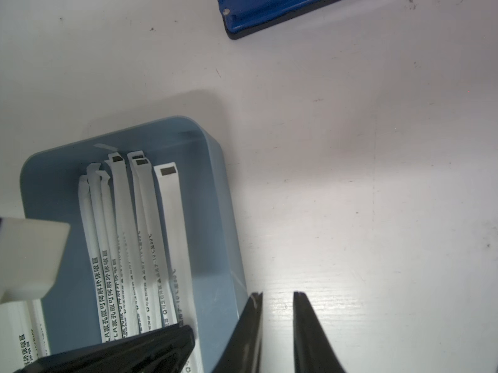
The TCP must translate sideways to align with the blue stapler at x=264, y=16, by 0.8 centimetres to the left.
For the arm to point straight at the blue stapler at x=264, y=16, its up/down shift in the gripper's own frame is 12.8 centimetres up.
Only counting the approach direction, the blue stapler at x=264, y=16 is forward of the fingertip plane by 15.3 centimetres.
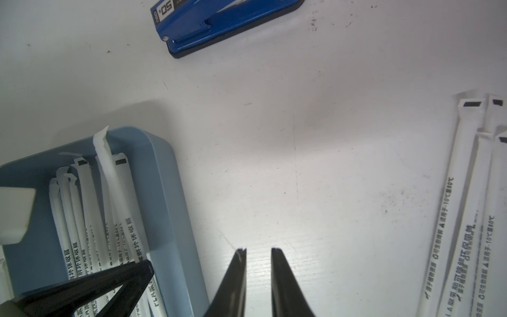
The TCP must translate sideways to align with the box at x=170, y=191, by 8.3 centimetres to the left.
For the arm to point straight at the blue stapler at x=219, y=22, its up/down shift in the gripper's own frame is 12.2 centimetres up.
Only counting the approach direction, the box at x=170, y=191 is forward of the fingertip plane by 8.1 centimetres.
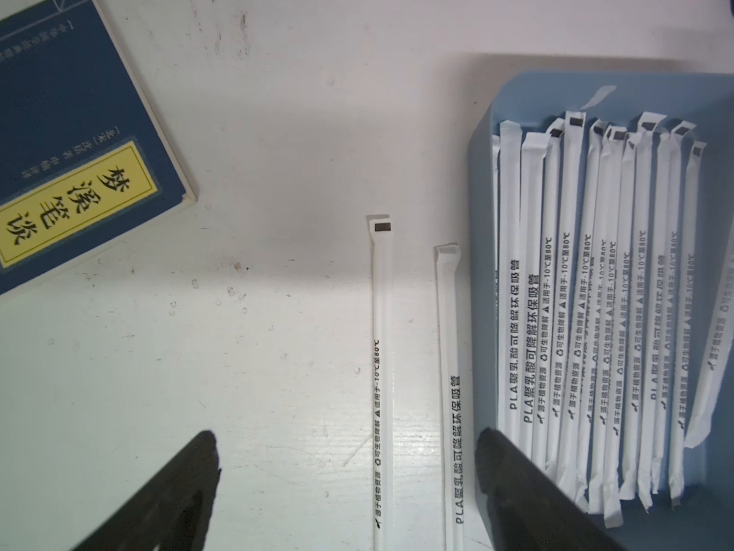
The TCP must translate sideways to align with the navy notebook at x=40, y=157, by 17.7 centimetres to the left.
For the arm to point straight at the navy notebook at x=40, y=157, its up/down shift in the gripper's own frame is 6.4 centimetres up.
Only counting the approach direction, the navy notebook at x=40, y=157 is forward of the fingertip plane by 11.9 centimetres.
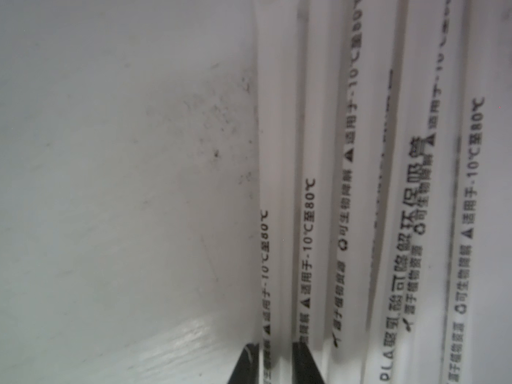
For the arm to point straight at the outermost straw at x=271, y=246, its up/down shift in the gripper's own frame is 3.9 centimetres up.
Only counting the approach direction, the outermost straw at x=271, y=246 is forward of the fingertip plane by 1.3 centimetres.
